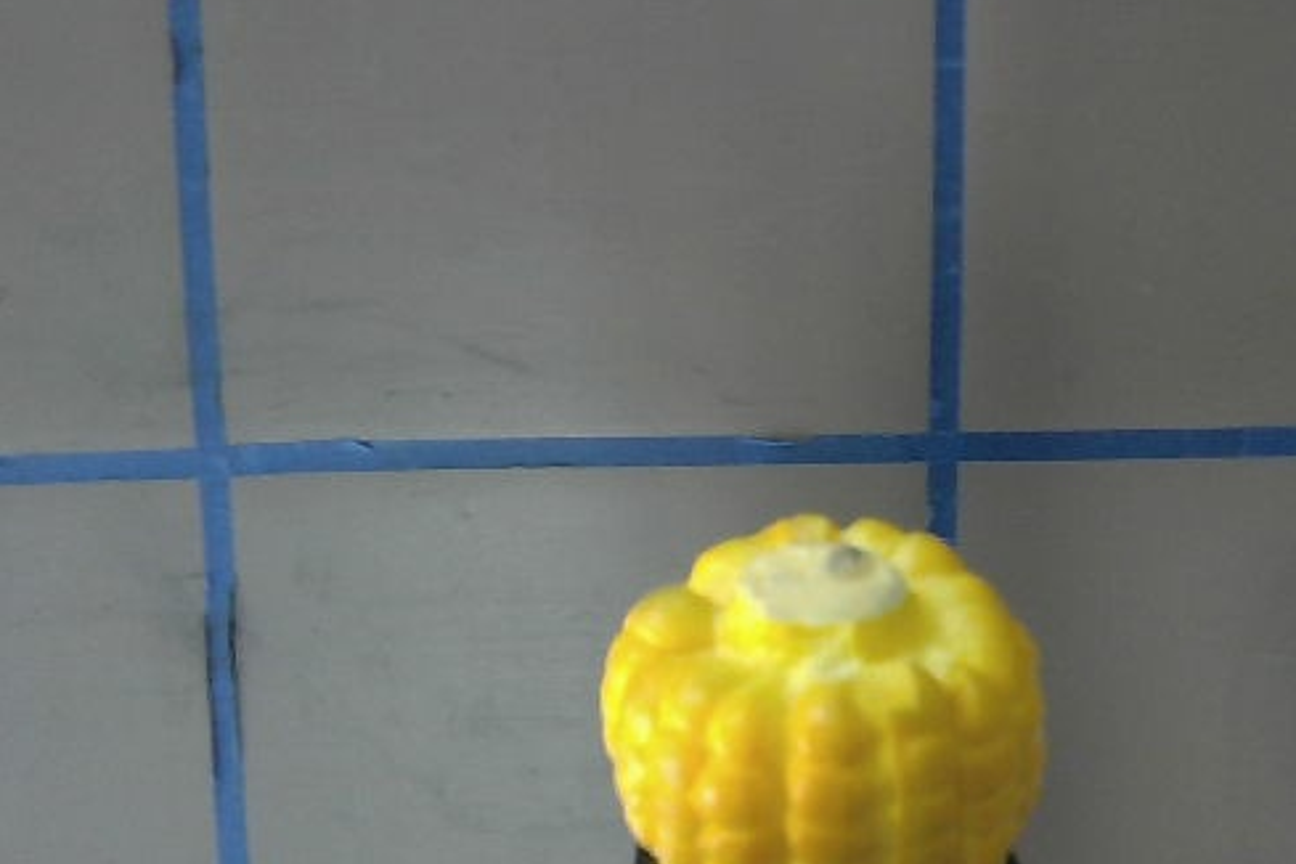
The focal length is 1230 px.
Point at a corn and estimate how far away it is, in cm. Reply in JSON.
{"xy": [822, 708], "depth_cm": 12.2}
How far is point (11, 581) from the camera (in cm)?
40.6
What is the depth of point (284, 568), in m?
0.405
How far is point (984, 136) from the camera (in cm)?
38.6
